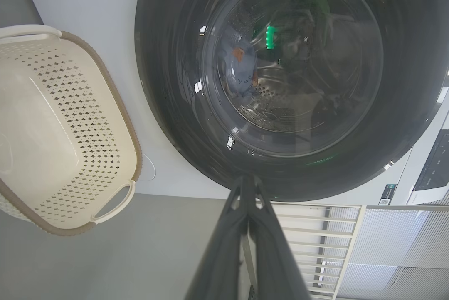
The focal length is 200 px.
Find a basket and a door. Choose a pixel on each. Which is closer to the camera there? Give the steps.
Basket: pixel (124, 124), depth ≈ 40.8 cm
Door: pixel (411, 104), depth ≈ 28.5 cm
Depths: 28.5 < 40.8
Answer: door
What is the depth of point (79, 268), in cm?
41.5
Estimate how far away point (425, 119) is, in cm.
28.3
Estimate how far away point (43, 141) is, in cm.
36.6
